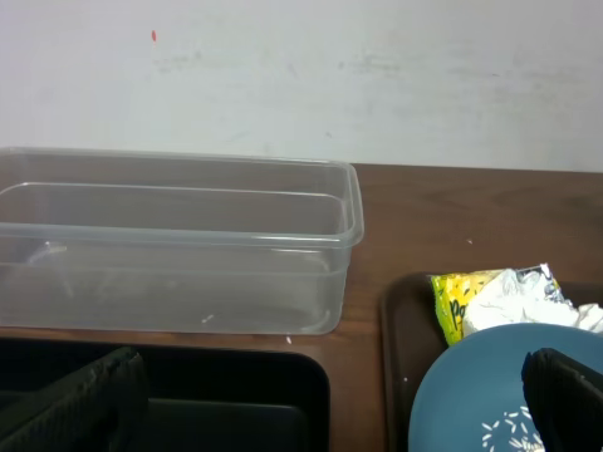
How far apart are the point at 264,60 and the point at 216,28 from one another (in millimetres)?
70

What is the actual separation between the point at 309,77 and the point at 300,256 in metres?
0.360

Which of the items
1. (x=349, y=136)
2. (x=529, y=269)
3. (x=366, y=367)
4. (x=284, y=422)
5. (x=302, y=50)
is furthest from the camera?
(x=349, y=136)

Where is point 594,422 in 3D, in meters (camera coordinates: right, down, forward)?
(0.052, 0.035, 0.068)

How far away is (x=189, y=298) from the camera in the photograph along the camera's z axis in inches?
12.04

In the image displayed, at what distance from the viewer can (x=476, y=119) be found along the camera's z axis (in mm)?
578

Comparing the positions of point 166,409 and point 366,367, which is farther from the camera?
point 366,367

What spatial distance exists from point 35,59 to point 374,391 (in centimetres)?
59.2

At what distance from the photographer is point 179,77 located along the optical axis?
22.25 inches

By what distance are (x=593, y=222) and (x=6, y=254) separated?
0.593 metres

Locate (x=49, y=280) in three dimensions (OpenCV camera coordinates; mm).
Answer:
(-179, 39, 304)

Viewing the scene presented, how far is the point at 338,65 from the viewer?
549 millimetres

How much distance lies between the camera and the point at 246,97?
1.886ft

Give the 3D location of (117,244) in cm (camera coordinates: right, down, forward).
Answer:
(-11.7, 1.2, 26.9)

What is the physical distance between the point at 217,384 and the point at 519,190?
48.8 cm

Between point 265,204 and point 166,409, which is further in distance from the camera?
point 265,204

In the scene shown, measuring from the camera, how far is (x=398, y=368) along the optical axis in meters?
0.291

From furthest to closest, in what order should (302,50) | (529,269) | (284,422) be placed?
(302,50)
(529,269)
(284,422)

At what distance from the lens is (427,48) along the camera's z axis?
532 millimetres

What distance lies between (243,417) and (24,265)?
0.582 feet

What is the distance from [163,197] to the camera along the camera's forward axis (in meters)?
0.393

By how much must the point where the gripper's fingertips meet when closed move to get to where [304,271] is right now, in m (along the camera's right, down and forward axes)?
(-0.004, -0.002, 0.187)

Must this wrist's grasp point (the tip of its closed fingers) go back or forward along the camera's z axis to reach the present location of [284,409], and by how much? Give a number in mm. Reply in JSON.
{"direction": "forward", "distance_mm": 169}

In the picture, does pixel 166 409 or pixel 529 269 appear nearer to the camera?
pixel 166 409

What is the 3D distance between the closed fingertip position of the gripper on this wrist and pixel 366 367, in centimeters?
21.7

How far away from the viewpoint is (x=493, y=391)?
0.255 meters

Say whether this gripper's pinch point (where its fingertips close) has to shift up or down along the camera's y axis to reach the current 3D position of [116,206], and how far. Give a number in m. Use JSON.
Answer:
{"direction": "up", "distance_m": 0.052}
